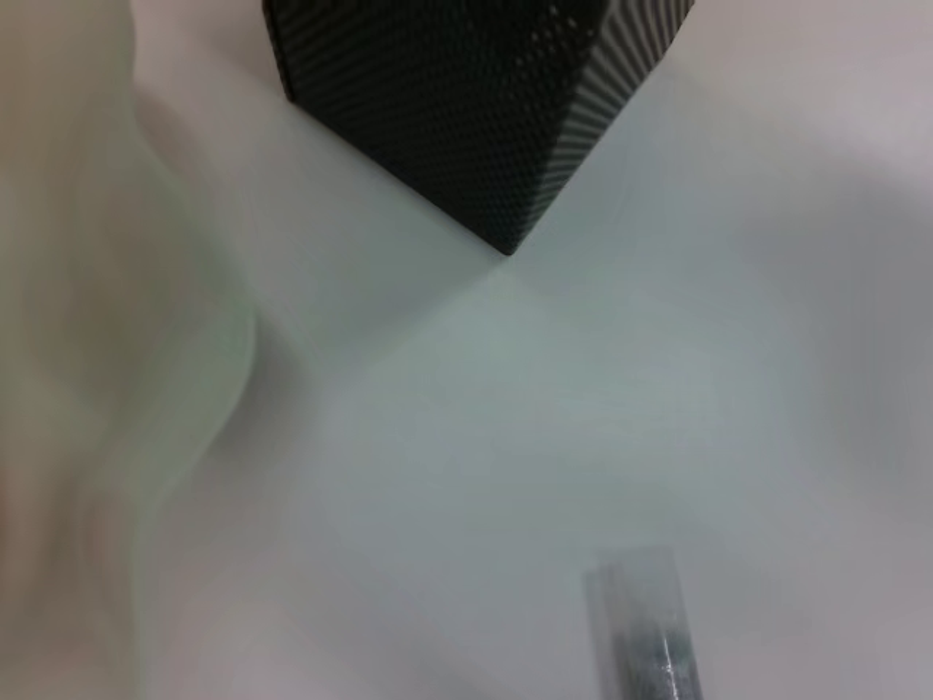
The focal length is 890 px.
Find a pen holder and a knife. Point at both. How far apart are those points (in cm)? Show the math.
Pen holder: pixel (480, 101), depth ≈ 17.1 cm
Knife: pixel (642, 635), depth ≈ 20.7 cm
Offset across the image ≈ 12.0 cm
Depth offset = 20.7 - 17.1 = 3.6 cm
Distance = √(offset across the image² + depth offset²) = √(12.0² + 3.6²) = 12.5 cm
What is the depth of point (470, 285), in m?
0.22
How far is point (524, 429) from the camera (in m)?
0.22
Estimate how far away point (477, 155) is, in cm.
18.9
